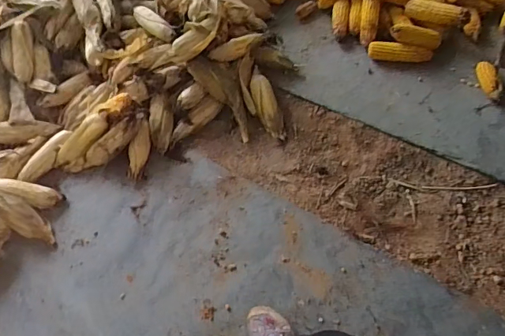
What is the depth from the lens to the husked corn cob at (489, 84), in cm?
123.2
